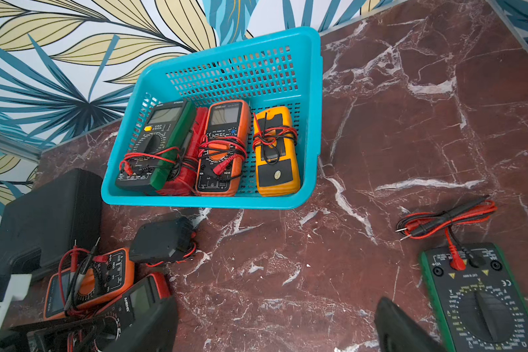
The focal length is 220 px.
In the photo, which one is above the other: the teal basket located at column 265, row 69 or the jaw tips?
The teal basket located at column 265, row 69.
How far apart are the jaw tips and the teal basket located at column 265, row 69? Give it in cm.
38.2 centimeters.
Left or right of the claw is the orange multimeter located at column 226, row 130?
Left.
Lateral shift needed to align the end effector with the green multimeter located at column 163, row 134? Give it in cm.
18.7 centimeters left.
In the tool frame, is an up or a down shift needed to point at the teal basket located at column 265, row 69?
Up.
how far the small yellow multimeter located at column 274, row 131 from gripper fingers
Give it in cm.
30.0 centimeters.
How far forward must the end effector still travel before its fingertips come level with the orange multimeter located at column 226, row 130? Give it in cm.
33.1 centimeters.
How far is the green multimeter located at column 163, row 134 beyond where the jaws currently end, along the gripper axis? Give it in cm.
30.3 centimeters.
